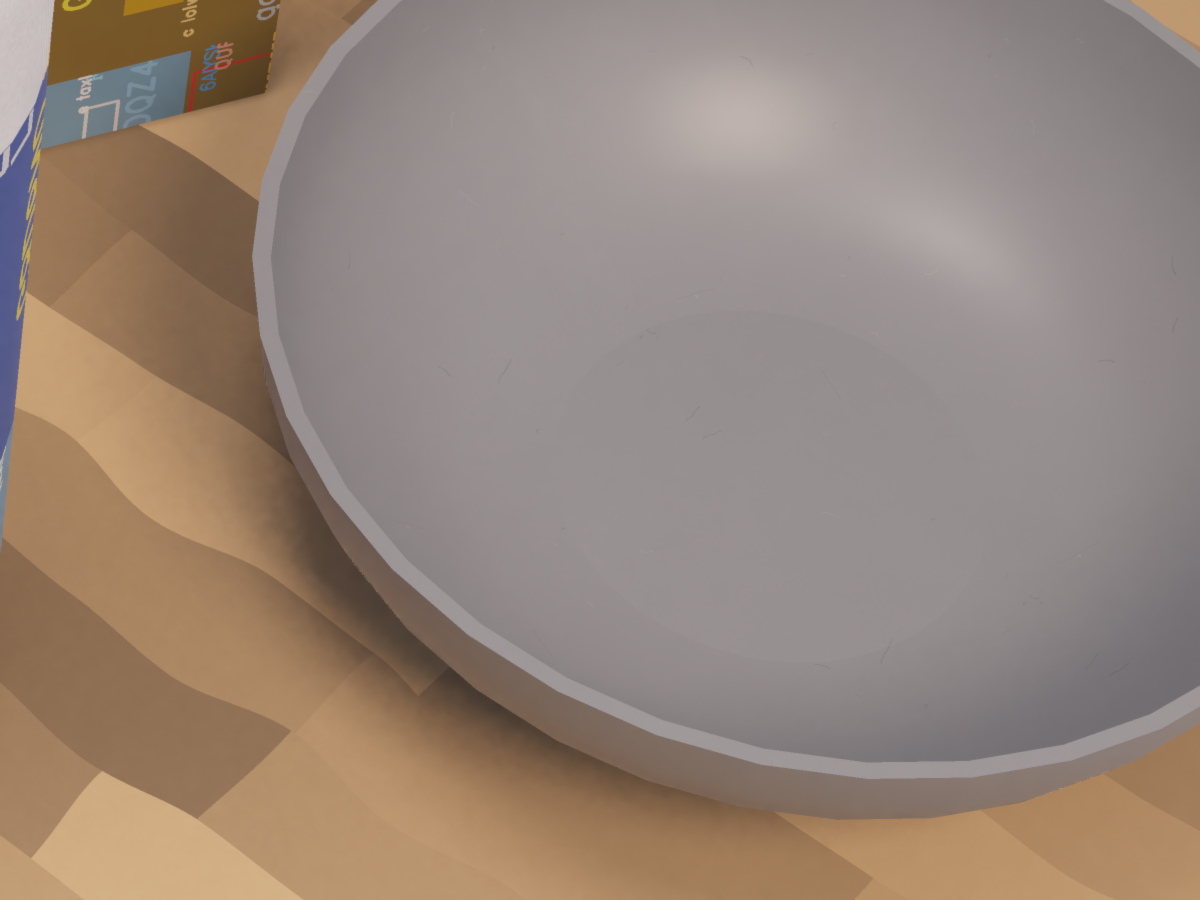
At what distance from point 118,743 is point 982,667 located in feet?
0.476

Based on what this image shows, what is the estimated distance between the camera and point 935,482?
81.4cm

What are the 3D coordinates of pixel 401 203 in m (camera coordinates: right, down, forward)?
(-0.034, -0.042, 0.809)

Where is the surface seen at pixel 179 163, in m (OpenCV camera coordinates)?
(-0.075, -0.051, 0.837)

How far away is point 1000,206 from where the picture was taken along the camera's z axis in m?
0.839

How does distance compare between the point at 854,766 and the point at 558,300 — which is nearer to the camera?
the point at 854,766

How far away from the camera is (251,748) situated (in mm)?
763

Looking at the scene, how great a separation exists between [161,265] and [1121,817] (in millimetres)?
192

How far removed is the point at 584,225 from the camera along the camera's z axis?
2.724ft

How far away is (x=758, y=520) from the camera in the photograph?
2.634ft

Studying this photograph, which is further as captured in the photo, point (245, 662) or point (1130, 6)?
point (1130, 6)

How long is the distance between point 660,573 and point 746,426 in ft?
0.121

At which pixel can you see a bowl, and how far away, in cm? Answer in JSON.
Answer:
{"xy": [762, 378], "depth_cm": 82.2}

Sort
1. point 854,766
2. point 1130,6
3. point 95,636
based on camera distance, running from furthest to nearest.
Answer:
1. point 1130,6
2. point 95,636
3. point 854,766

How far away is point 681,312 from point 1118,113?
0.085 m

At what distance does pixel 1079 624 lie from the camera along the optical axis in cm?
79.4

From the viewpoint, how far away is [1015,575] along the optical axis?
803mm

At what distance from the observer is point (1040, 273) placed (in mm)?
835
